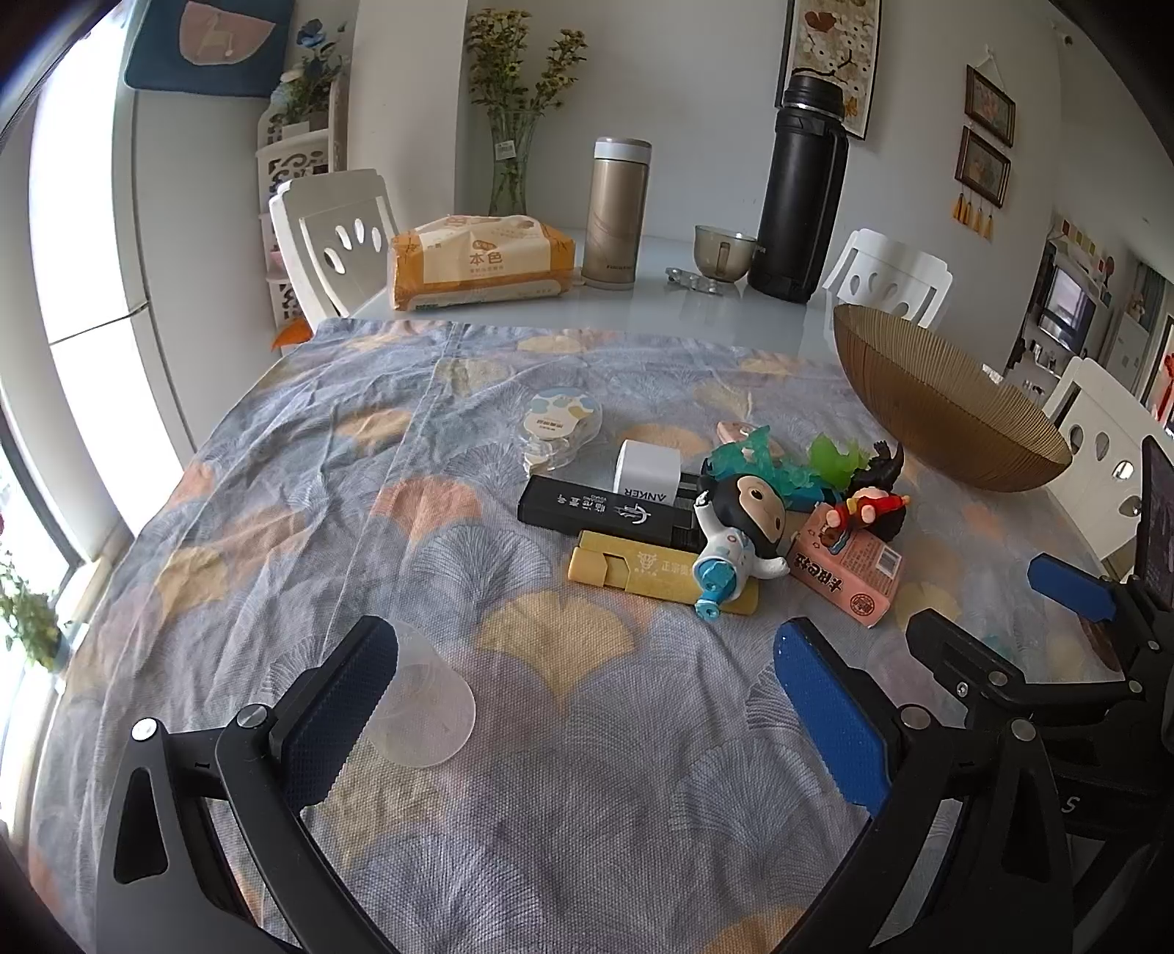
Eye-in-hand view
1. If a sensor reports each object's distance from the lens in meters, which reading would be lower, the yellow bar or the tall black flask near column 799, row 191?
the yellow bar
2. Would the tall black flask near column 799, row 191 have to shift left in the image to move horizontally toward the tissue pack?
yes
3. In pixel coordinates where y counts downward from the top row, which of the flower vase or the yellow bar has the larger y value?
the yellow bar
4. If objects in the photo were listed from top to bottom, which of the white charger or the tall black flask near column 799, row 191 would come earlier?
the tall black flask
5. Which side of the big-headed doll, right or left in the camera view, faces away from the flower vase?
right
